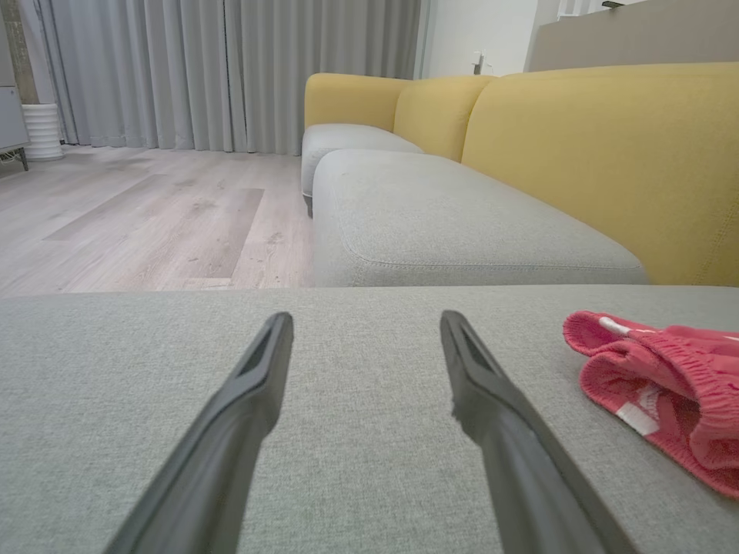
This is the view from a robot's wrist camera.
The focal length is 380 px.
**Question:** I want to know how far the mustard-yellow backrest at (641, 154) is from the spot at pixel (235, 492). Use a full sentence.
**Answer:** A string stretched from the mustard-yellow backrest at (641, 154) to the spot at pixel (235, 492) would measure 3.0 ft.

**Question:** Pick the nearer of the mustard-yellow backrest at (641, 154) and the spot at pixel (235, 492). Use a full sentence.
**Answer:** Looking at the mustard-yellow backrest at (641, 154) and the spot at pixel (235, 492), the camera sits closer to the spot at pixel (235, 492).

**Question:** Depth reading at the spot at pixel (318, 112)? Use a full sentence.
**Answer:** The spot at pixel (318, 112) has a depth from the camera of 8.6 ft.

